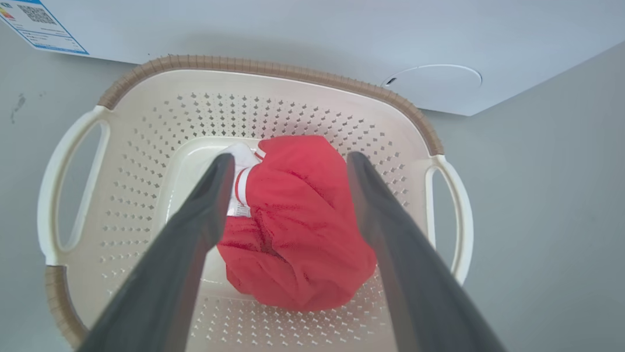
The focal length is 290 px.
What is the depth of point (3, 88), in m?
0.353
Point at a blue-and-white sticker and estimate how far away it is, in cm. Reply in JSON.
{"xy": [14, 3], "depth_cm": 27.7}
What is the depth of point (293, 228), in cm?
30.3
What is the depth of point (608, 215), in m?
0.453
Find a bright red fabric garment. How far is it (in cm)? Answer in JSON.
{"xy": [296, 253], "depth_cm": 28.7}
